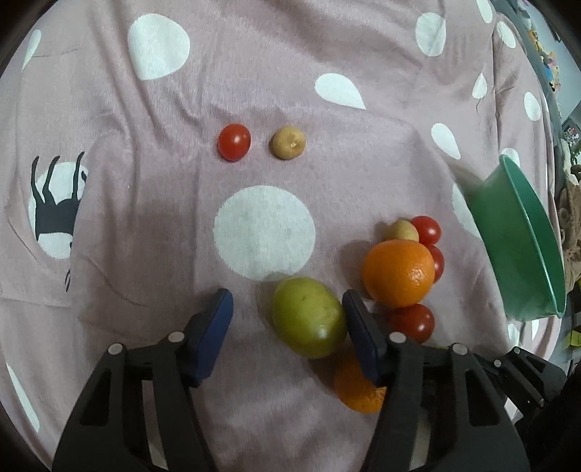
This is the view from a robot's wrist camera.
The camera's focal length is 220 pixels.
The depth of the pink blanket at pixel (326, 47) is 17.2 centimeters.
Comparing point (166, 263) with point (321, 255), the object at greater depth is point (321, 255).
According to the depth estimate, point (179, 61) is 12.0 centimeters from the camera.
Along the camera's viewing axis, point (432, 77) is 21.4 centimeters out.
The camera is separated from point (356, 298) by 10.3 centimeters.
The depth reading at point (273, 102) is 16.1 centimeters.
